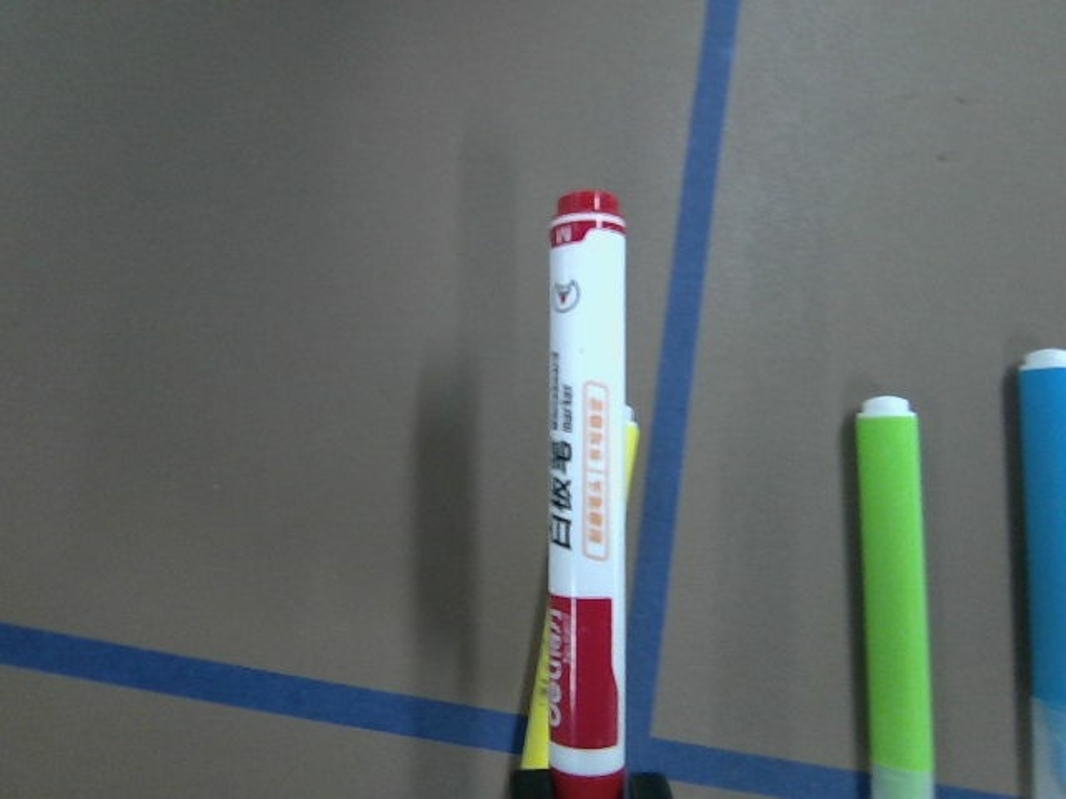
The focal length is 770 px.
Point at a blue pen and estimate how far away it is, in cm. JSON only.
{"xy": [1041, 378], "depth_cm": 22.0}
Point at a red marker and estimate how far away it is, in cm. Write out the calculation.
Location: (587, 375)
Opposite edges: (550, 494), (624, 494)
Size in the image = 624 − 550 = 74 px
Physical size ≈ 1.3 cm
Depth = focal length × physical size ÷ size in the image = 770 × 1.3 ÷ 74 = 13.5 cm
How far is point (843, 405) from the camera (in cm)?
22.5
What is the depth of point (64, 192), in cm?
21.2
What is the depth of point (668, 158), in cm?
22.9
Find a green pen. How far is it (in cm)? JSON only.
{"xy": [886, 425], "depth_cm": 21.2}
